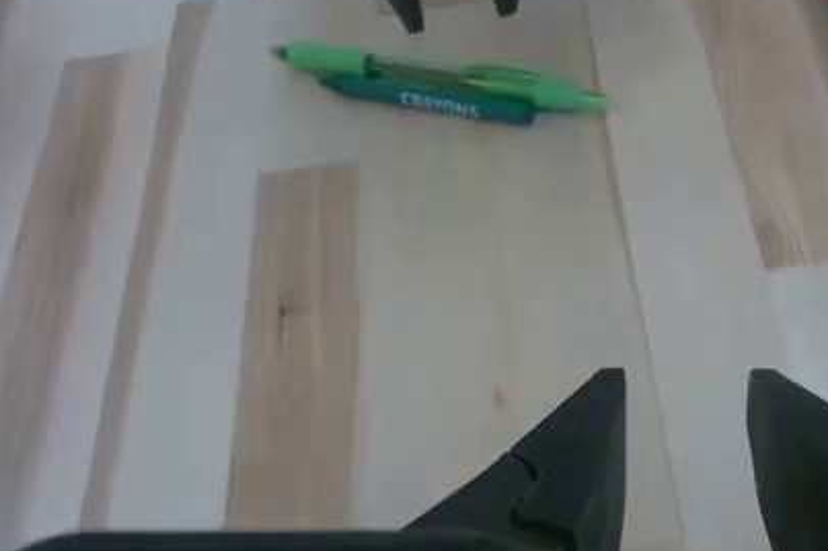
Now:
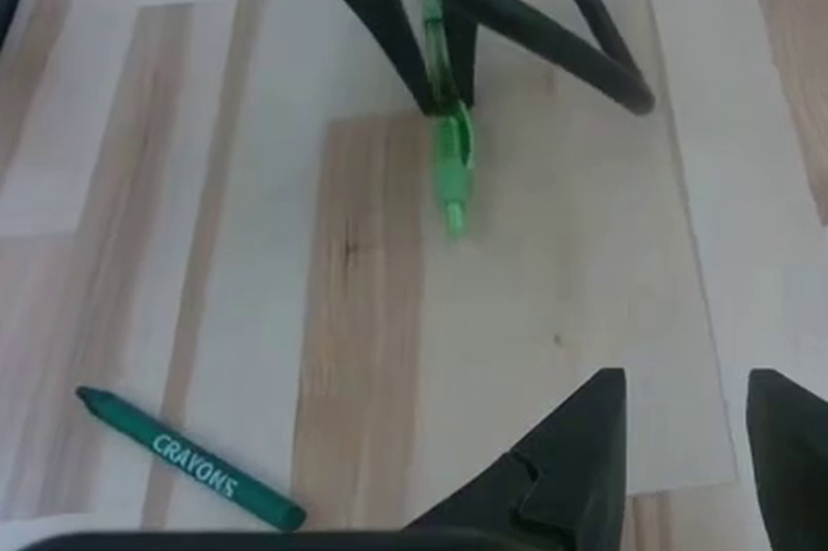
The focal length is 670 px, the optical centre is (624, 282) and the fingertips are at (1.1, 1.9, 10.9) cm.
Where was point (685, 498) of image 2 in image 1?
out of view
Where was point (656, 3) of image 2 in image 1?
[596, 41]
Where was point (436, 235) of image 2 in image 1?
[371, 292]
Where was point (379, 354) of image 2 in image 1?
[313, 420]
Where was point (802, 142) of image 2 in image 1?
[744, 183]
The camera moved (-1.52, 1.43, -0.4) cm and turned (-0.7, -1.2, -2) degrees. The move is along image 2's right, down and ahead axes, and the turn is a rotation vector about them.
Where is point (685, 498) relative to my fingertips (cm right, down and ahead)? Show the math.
Match in image 1: out of view, so can't triangulate
Depth ≈ 19.4 cm
Right of the camera = (x − centre x) × depth / focal length = (685 − 624) × 19.4 / 670 = 1.8 cm
Down from the camera = (y − centre y) × depth / focal length = (498 − 282) × 19.4 / 670 = 6.3 cm
From the fingertips = (right, down, depth) − fingertips = (1.8, 6.3, 19.4) − (1.1, 1.9, 10.9) = (0.7, 4.4, 8.5) cm
Is that point where the fingertips would close? no
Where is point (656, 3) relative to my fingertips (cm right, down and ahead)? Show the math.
Match in image 1: (596, 41)
Lens distortion: small
Corrected for the turn = (596, 41) rotated by (0.7, 1.2, 2) degrees = (619, 31)
Disparity in x = 619 − 656 = -37 px
Pixels from centre = 619 − 624 = -5 px
Depth = (focal length × move right − pixels from centre × move ahead) / disparity = (670 × (-1.52) − (-5) × (-0.4)) / (-37) = (-1018.4 − 2) / (-37) = -1020.4 / (-37) = 27.6 cm
Right of the camera = (x − centre x) × depth / focal length = (656 − 624) × 27.6 / 670 = 1.3 cm
Down from the camera = (y − centre y) × depth / focal length = (3 − 282) × 27.6 / 670 = -11.5 cm
From the fingertips = (right, down, depth) − fingertips = (1.3, -11.5, 27.6) − (1.1, 1.9, 10.9) = (0.2, -13.4, 16.7) cm
Is that point where the fingertips would close? no
